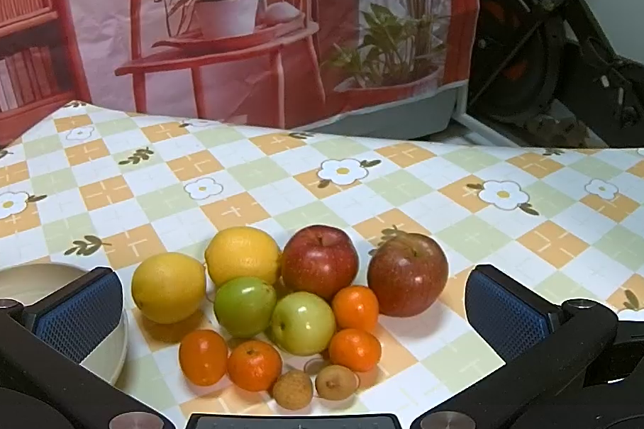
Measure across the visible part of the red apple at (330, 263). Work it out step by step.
True size ≈ 6.0 cm
Edges: (282, 251), (357, 270)
Size in the image = √((357 − 282)² + (270 − 251)²) = 77 px
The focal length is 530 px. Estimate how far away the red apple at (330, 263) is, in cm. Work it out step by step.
Distance from the camera = focal length × true size ÷ size in the image = 530 × 6.0 ÷ 77 = 41.3 cm
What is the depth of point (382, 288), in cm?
38.3
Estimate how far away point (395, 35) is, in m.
1.305
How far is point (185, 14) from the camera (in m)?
1.034
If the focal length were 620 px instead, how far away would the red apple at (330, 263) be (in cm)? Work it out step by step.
Distance from the camera = focal length × true size ÷ size in the image = 620 × 6.0 ÷ 77 = 48.3 cm
